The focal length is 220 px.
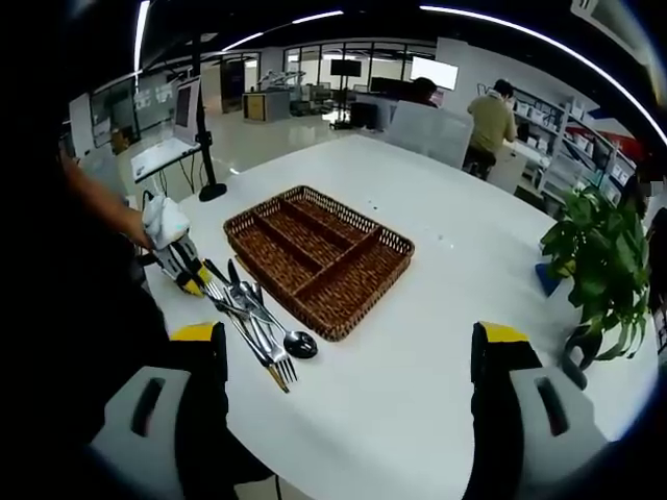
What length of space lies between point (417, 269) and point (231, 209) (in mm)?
517

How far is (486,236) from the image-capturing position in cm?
55.7

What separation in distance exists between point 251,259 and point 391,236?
0.963 feet

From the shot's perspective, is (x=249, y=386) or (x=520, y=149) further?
(x=520, y=149)

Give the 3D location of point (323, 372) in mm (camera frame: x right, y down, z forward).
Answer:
(-31, 209, 282)

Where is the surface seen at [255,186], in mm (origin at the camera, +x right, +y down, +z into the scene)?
(-294, -152, 683)

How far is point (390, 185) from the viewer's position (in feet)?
2.425

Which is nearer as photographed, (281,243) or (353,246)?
(353,246)

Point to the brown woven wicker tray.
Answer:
(319, 259)

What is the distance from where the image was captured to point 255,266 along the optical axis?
392mm

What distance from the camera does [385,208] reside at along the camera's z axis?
624mm

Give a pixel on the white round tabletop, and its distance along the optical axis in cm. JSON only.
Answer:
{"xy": [448, 313], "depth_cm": 37.0}

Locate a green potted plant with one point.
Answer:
(599,266)

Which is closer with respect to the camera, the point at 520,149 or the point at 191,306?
the point at 191,306

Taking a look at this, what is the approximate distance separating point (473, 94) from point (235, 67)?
662.8 centimetres

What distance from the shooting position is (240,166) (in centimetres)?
278.0

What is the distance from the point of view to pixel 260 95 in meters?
4.225

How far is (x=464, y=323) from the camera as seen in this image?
0.350 metres

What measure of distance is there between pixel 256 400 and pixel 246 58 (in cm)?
762.5

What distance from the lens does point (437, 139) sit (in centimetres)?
100.0
